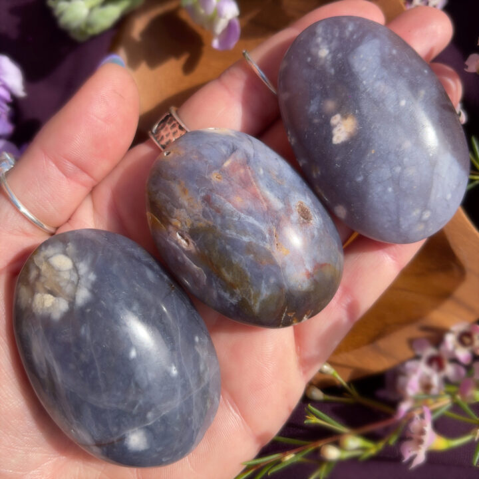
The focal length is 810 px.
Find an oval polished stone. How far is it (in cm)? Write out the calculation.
Position in the image: (116, 349)
Opposite edges: (48, 239), (179, 457)
Span in the image = sqrt((179 - 48)^2 + (457 - 239)^2) = 254 px
Real span ≈ 6.7 cm
Depth = focal length * real span / span in the image = 810 * 6.7 / 254 = 21.4 cm
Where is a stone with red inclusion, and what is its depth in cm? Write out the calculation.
Position in the image: (242, 229)
Opposite edges: (167, 148), (319, 310)
Span in the image = sqrt((319 - 167)^2 + (310 - 148)^2) = 222 px
Real span ≈ 6.0 cm
Depth = focal length * real span / span in the image = 810 * 6.0 / 222 = 21.9 cm
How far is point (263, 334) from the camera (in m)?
0.249
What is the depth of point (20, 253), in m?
0.239
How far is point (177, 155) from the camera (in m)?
0.220
